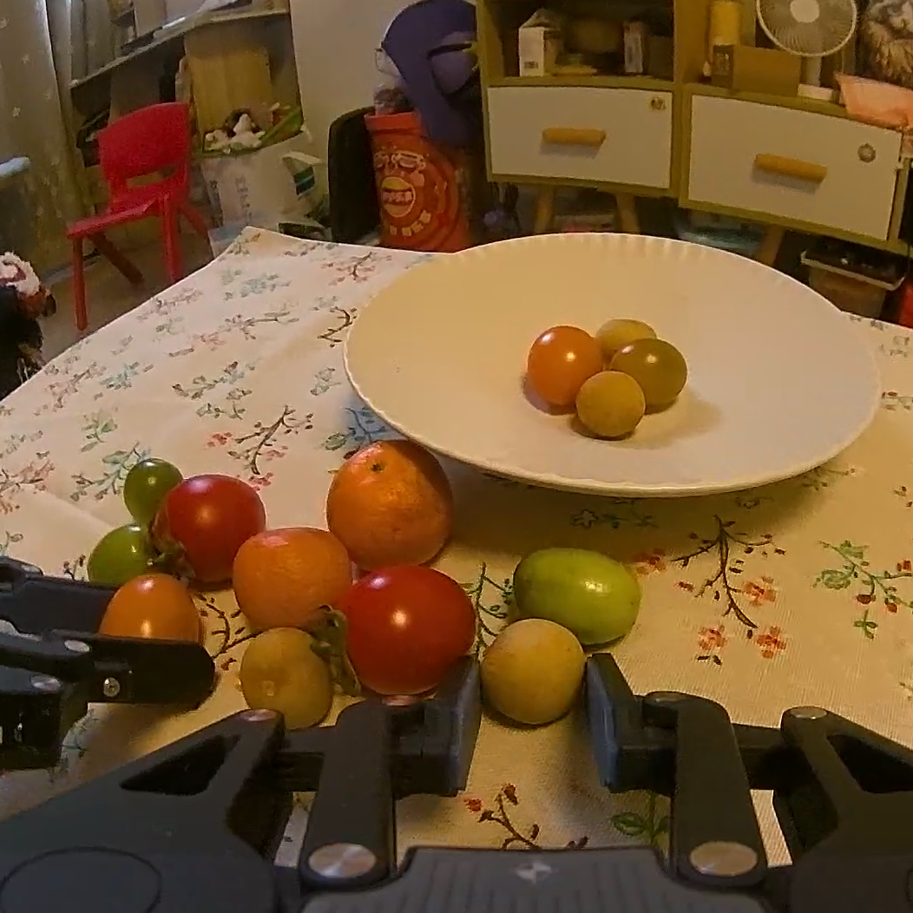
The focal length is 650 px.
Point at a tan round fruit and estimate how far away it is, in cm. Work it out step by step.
Pixel: (611, 403)
Opposite edges: (581, 386), (639, 422)
Size in the image = sqrt((639 - 581)^2 + (422 - 386)^2) = 68 px
Actual size: about 2.5 cm
Depth = focal length * actual size / size in the image = 650 * 2.5 / 68 = 23.9 cm
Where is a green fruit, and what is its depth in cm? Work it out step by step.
Pixel: (581, 591)
Opposite edges: (518, 565), (635, 617)
Size in the image = sqrt((635 - 518)^2 + (617 - 565)^2) = 128 px
Actual size: about 3.5 cm
Depth = focal length * actual size / size in the image = 650 * 3.5 / 128 = 17.8 cm
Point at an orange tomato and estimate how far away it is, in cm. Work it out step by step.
Pixel: (562, 360)
Opposite edges: (536, 394), (587, 332)
Size in the image = sqrt((587 - 536)^2 + (394 - 332)^2) = 80 px
Actual size: about 3.3 cm
Depth = focal length * actual size / size in the image = 650 * 3.3 / 80 = 26.8 cm
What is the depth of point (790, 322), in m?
0.267
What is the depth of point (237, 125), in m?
1.293
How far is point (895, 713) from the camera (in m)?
0.154
